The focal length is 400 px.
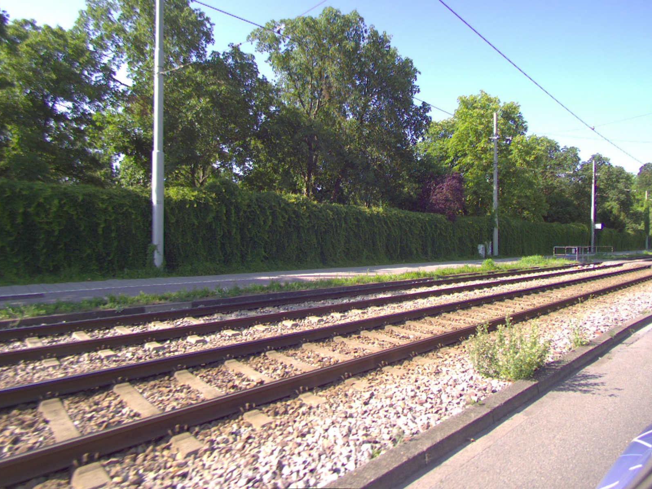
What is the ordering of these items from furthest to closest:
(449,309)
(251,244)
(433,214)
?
(433,214), (251,244), (449,309)

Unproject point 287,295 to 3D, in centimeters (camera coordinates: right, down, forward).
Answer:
(-101, 129, 1070)

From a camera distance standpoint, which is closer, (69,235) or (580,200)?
(69,235)

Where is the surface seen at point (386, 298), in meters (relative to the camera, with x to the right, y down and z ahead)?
(1.48, 1.27, 9.92)

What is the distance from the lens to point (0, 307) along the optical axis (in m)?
7.31

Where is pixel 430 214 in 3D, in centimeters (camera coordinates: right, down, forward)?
(650, -178, 2514)

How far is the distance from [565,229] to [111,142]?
41094mm

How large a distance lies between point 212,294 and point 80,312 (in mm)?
2949

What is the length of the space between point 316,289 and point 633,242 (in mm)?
70530

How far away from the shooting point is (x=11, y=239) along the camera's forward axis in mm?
10815

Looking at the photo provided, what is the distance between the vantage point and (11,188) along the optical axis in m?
10.9

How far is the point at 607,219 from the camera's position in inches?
2295

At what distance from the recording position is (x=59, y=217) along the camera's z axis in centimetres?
1153

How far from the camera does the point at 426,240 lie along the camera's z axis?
956 inches

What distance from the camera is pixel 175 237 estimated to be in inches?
547

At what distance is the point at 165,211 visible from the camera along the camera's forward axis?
44.7 feet

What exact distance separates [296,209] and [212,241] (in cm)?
408

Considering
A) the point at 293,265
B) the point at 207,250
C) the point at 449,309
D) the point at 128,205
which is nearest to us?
the point at 449,309

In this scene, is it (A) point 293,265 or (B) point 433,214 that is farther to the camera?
(B) point 433,214

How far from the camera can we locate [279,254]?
16823 millimetres

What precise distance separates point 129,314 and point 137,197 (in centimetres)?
627

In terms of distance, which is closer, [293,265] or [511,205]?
[293,265]

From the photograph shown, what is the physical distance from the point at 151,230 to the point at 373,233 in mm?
11260
